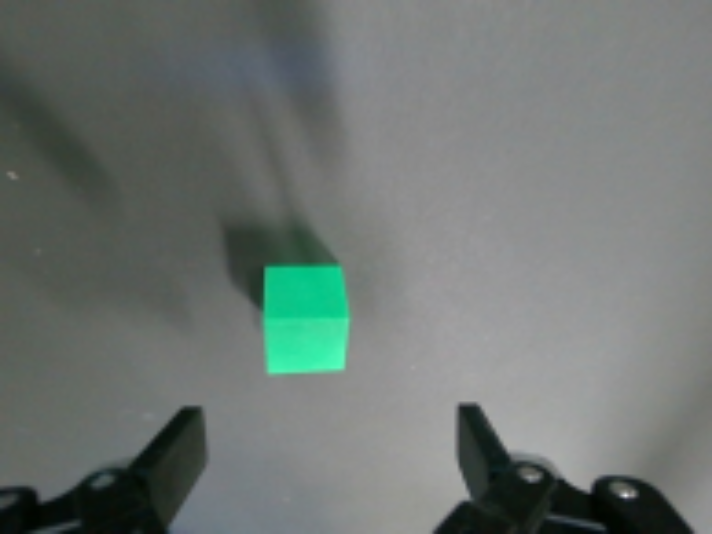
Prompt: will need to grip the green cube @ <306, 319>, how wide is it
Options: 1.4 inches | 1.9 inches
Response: 1.4 inches

